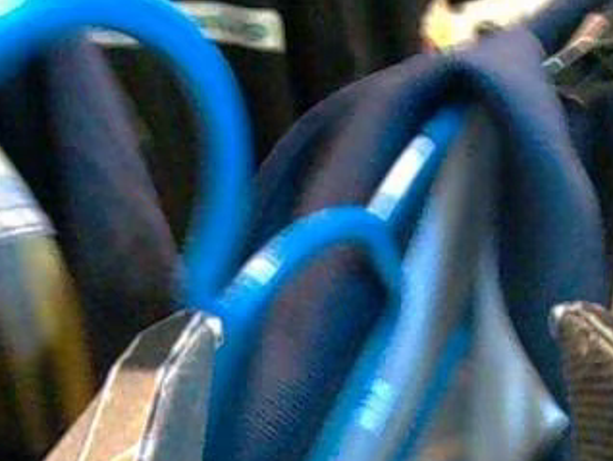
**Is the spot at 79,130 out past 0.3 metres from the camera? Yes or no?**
No

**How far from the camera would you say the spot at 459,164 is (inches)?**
7.8 inches

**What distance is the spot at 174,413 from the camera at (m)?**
0.084 metres

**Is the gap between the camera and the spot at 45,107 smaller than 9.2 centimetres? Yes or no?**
No

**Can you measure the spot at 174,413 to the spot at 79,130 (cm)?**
12.9 centimetres

